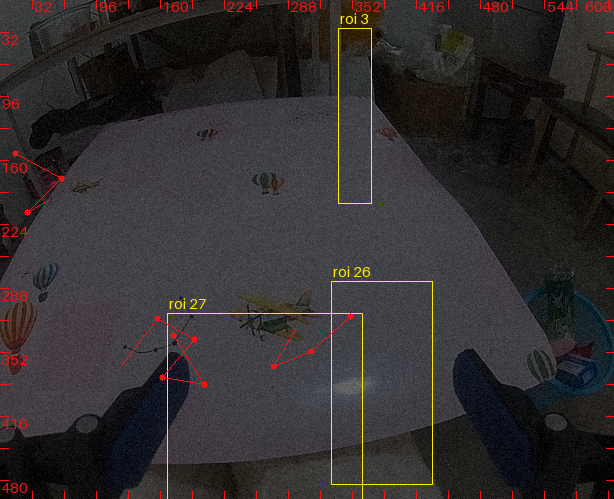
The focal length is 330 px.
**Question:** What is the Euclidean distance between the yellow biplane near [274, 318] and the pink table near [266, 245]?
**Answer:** Roughly 85 mm

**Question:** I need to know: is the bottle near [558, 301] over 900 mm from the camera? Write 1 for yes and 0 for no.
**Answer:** 0

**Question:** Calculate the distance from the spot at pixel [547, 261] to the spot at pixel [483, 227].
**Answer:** Roughly 258 mm

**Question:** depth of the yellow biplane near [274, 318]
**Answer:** Roughly 255 mm

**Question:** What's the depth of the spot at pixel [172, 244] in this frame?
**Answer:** Roughly 328 mm

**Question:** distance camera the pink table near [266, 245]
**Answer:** Roughly 316 mm

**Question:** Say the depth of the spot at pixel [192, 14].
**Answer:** Roughly 645 mm

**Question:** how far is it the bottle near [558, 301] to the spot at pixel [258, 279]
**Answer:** Roughly 584 mm

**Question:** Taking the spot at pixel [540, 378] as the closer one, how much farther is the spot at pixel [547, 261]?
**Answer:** Roughly 693 mm

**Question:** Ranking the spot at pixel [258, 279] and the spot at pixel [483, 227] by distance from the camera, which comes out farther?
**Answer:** The spot at pixel [483, 227]

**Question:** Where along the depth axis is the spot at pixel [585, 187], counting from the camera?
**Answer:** Roughly 1179 mm

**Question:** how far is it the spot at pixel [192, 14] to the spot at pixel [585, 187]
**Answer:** Roughly 1753 mm

